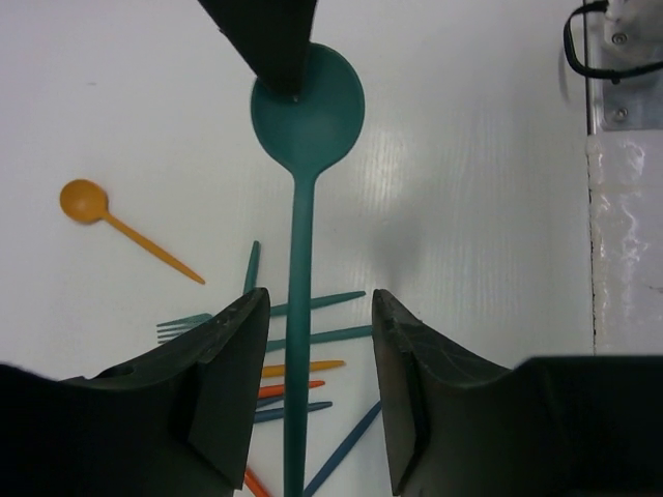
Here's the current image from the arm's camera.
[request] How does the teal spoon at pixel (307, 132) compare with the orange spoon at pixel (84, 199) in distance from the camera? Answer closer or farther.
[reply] closer
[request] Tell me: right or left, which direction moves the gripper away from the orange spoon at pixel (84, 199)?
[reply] right
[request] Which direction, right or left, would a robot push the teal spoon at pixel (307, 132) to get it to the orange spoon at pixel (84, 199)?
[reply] left
